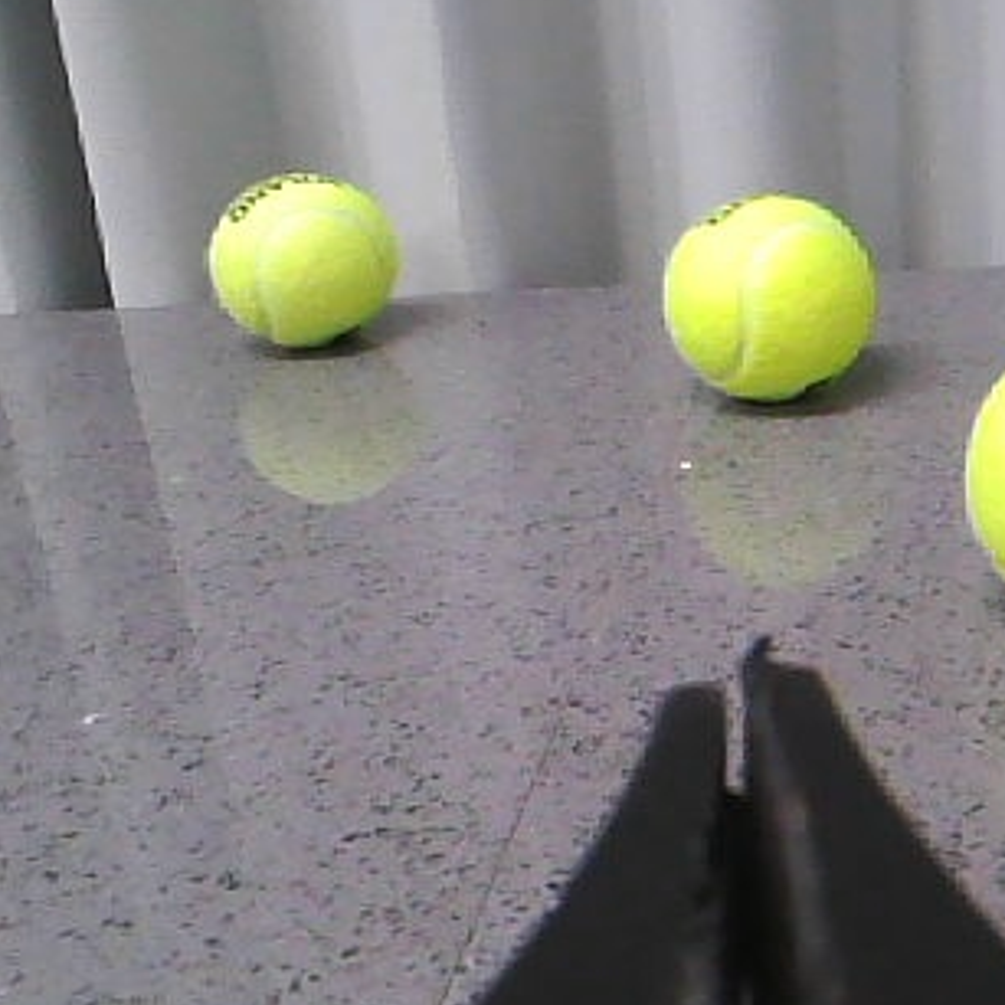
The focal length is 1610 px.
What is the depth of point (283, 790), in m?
0.33
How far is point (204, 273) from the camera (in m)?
0.71
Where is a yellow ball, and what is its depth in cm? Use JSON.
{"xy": [302, 247], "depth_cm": 59.8}
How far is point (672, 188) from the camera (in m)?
0.69
